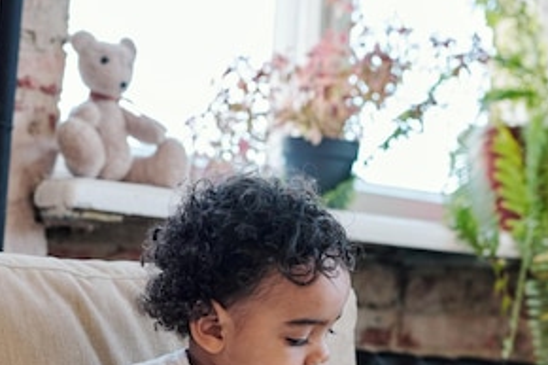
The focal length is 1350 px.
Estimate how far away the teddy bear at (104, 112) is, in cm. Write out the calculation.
Edges: (122, 38), (122, 182)
Actual size ≈ 25.6 cm
Size in pixels = 182 - 38 = 144 px
Depth = focal length · actual size / size in pixels = 1350 · 25.6 / 144 = 240.0 cm
